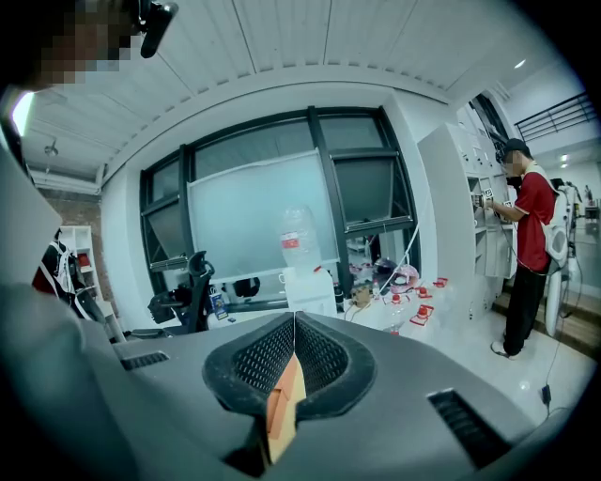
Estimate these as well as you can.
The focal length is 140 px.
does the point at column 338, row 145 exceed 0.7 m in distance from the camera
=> yes
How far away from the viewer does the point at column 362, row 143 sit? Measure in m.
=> about 1.472 m
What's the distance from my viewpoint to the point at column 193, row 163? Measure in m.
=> about 1.464 m
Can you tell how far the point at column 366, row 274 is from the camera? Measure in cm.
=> about 180.2 cm
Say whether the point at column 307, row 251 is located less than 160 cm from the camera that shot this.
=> yes
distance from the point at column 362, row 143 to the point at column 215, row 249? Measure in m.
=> about 2.167 m
